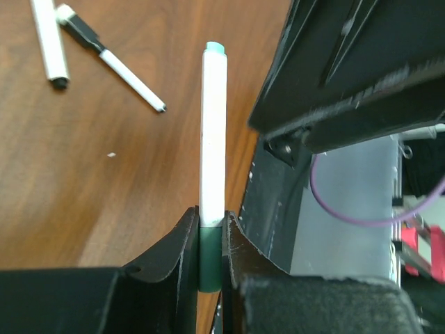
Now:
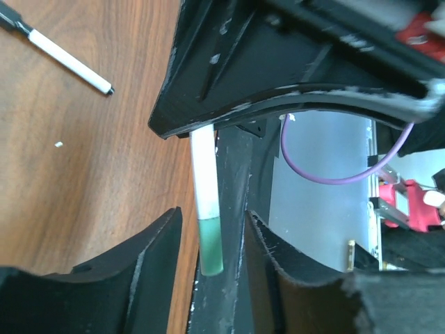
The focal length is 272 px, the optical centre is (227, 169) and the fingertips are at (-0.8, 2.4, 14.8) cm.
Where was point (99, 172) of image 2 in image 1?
[142, 186]
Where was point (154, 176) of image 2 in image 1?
[191, 194]
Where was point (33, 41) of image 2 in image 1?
[103, 58]
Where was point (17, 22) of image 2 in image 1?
[93, 41]
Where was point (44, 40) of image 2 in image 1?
[113, 58]
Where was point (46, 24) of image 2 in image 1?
[116, 44]
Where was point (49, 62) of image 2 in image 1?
[113, 79]
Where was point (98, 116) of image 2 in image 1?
[148, 132]
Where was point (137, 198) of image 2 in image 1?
[174, 215]
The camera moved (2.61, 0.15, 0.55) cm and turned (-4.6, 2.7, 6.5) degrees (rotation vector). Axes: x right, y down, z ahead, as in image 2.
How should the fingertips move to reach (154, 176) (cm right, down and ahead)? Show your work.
Same point in image 1: (191, 194)
Lens distortion: small
Without the rotation = (191, 194) rotated by (4.6, -2.7, -6.5) degrees = (180, 177)
Shift in x = 180 - 154 = 26 px
Pixels from centre = 180 - 227 = -47 px
Depth = (focal length × move right - pixels from centre × move ahead) / shift = (272 × 2.61 - (-47) × 0.55) / 26 = (709.92 - (-25.85)) / 26 = 735.77 / 26 = 28.3 cm
Right of the camera = (x - centre x) × depth / focal length = (154 - 227) × 28.3 / 272 = -7.6 cm
Down from the camera = (y - centre y) × depth / focal length = (176 - 169) × 28.3 / 272 = 0.7 cm
Offset = (right, down, depth) - fingertips = (-7.6, 0.7, 28.3) - (-0.8, 2.4, 14.8) = (-6.8, -1.7, 13.5) cm
If I closed now, would that point be between the fingertips? no
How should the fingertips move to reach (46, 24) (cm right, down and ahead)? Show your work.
Same point in image 1: (116, 44)
Lens distortion: small
Without the rotation = (116, 44) rotated by (4.6, -2.7, -6.5) degrees = (80, 29)
Shift in x = 80 - 46 = 34 px
Pixels from centre = 80 - 227 = -147 px
Depth = (focal length × move right - pixels from centre × move ahead) / shift = (272 × 2.61 - (-147) × 0.55) / 34 = (709.92 - (-80.85)) / 34 = 790.77 / 34 = 23.3 cm
Right of the camera ≈ -15.7 cm
Down from the camera ≈ -12.6 cm
Offset = (right, down, depth) - fingertips = (-15.7, -12.6, 23.3) - (-0.8, 2.4, 14.8) = (-14.9, -15.0, 8.5) cm
If I closed now, would that point be between the fingertips? no
